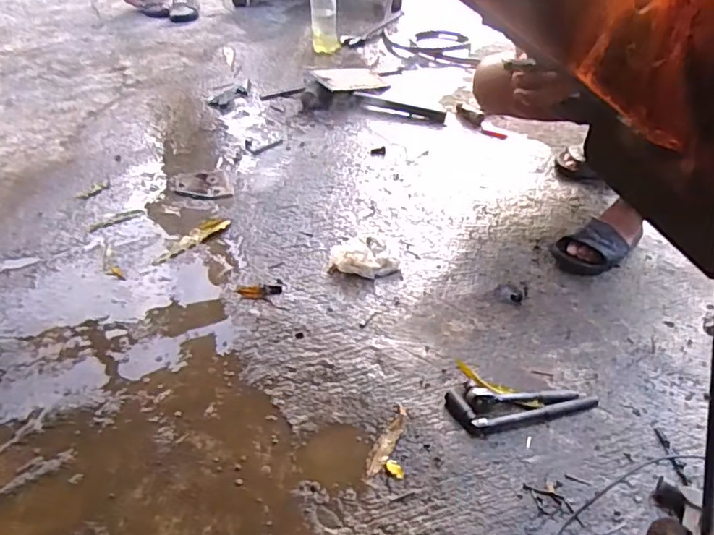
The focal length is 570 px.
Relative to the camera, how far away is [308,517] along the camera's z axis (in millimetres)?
801

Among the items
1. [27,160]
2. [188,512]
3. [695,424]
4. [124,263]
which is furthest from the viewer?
[27,160]

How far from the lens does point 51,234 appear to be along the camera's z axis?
4.177ft

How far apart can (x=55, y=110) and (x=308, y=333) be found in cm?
120.0

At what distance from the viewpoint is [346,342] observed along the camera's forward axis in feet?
3.410

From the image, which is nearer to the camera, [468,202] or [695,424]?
[695,424]

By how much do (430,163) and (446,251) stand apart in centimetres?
36.2

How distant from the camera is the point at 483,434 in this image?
0.895m

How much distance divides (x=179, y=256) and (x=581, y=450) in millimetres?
855

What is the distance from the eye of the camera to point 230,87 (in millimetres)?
1840

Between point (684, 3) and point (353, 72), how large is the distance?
1.658 metres

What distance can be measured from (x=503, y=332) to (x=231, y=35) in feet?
5.618

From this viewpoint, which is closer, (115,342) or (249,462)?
(249,462)

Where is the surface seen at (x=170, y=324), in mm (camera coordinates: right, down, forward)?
(-346, 106, 1086)

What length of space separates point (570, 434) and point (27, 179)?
4.428ft

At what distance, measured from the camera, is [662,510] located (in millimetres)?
792

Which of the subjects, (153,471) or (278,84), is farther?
(278,84)

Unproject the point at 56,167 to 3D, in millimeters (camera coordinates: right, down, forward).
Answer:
(-757, -253, 1488)

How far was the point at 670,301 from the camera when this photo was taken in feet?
3.731

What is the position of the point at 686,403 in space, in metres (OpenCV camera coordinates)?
(0.558, 0.231, 0.946)

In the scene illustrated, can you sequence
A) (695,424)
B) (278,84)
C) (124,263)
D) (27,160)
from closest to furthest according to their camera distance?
(695,424)
(124,263)
(27,160)
(278,84)

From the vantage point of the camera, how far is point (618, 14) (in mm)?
252

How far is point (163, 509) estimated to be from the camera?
32.03 inches
